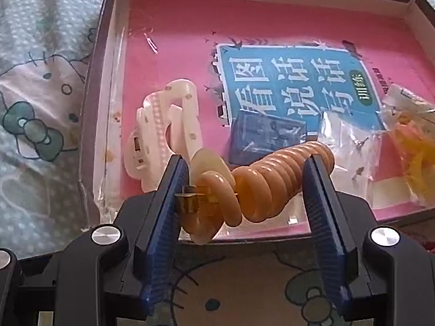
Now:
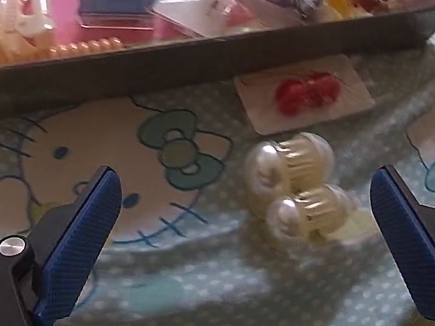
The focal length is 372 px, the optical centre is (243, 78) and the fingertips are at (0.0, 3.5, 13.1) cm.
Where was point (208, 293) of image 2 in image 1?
out of view
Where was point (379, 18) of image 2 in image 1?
out of view
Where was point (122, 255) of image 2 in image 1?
out of view
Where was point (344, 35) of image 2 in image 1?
out of view
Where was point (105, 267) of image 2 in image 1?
out of view
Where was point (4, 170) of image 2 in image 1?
[156, 319]
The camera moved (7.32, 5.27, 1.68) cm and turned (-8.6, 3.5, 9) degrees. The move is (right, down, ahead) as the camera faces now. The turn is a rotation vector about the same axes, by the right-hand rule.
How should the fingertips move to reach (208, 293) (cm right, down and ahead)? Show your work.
Match in image 1: out of view, so can't triangulate
Estimated depth ~ 12.1 cm
Right of the camera ~ -1.3 cm
Down from the camera ~ 8.0 cm
From the fingertips = (right, down, depth) - fingertips = (-1.3, 8.0, 12.1) - (0.0, 3.5, 13.1) = (-1.3, 4.5, -1.0) cm
Would the fingertips close on that exact spot? no
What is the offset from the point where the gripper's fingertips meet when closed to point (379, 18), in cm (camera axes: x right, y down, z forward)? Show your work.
Match in image 1: out of view, so can't triangulate
Estimated depth ~ 19.2 cm
Right of the camera ~ 7.4 cm
Down from the camera ~ -3.3 cm
From the fingertips = (right, down, depth) - fingertips = (7.4, -3.3, 19.2) - (0.0, 3.5, 13.1) = (7.4, -6.8, 6.1) cm
Would the fingertips close on that exact spot? no
